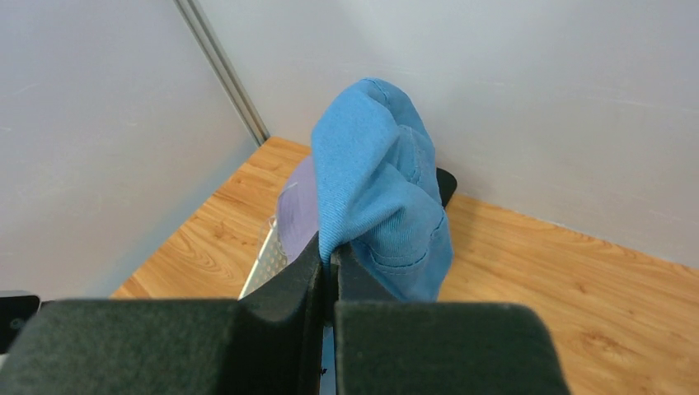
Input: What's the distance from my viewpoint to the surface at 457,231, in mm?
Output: Approx. 579 mm
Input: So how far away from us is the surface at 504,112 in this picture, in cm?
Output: Approx. 45.2 cm
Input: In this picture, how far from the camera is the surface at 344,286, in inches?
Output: Approx. 3.4 in
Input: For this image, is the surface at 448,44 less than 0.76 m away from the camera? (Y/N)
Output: Y
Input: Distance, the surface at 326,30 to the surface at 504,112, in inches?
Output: Approx. 11.1 in
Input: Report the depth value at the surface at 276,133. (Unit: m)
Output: Approx. 0.867 m
